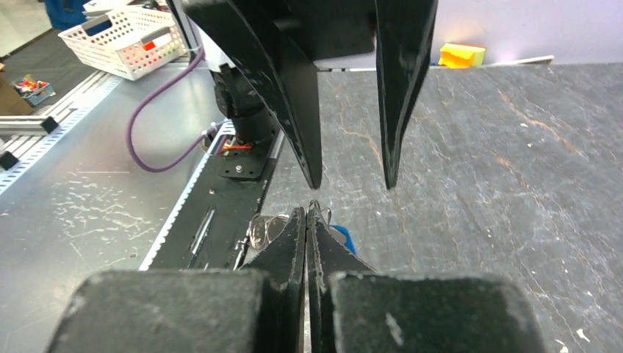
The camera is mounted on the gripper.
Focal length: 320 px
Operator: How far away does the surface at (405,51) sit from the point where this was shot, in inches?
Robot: About 5 inches from the camera.
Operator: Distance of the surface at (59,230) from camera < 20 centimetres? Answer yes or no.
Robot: No
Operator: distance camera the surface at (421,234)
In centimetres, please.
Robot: 39 centimetres.
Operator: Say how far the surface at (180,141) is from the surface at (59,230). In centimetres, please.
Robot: roughly 23 centimetres
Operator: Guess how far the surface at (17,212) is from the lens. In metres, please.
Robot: I'd say 0.50 metres.
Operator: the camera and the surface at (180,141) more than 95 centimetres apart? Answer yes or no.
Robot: No
